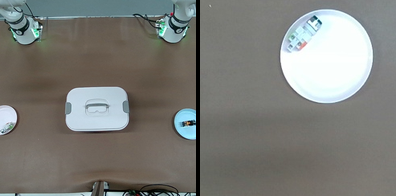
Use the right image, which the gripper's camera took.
Report the depth value at the pink plate at x=338, y=77. Roughly is fine.
Answer: 640mm.
would the pink plate at x=338, y=77 be more than 290mm across
Return a boolean.
Answer: False
